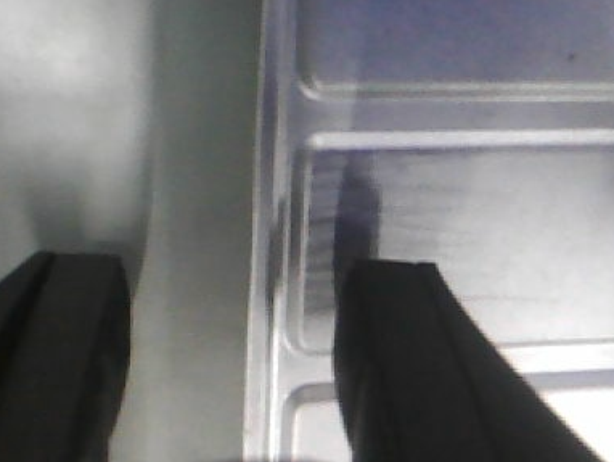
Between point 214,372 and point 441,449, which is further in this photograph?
point 214,372

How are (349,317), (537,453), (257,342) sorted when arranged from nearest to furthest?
1. (537,453)
2. (349,317)
3. (257,342)

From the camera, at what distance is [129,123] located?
0.124 metres

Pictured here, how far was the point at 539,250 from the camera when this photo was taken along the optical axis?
0.144 m

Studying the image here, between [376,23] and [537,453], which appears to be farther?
[376,23]

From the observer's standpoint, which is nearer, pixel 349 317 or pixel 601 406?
pixel 349 317

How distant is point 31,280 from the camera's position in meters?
0.106

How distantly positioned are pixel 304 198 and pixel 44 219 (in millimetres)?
43

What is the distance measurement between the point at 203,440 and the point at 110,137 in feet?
0.192

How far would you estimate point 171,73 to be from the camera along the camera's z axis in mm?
122

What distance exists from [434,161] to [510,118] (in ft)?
0.046

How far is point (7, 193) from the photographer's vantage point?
125mm

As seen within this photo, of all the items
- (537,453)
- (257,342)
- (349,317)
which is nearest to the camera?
(537,453)

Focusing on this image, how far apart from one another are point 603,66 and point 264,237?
0.202 ft

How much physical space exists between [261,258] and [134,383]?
0.107 feet

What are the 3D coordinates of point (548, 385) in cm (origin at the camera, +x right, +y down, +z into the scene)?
(4.3, 2.7, 15.4)

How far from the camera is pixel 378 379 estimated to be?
96 mm

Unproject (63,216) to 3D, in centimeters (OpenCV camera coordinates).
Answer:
(-4.0, -0.2, 12.8)

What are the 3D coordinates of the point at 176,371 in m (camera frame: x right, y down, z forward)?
(-0.023, 0.025, 0.142)

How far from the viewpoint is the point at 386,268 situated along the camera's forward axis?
0.121 metres

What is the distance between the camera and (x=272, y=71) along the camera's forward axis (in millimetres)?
123

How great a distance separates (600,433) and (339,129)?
0.079 metres

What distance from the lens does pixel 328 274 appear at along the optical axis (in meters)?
0.138
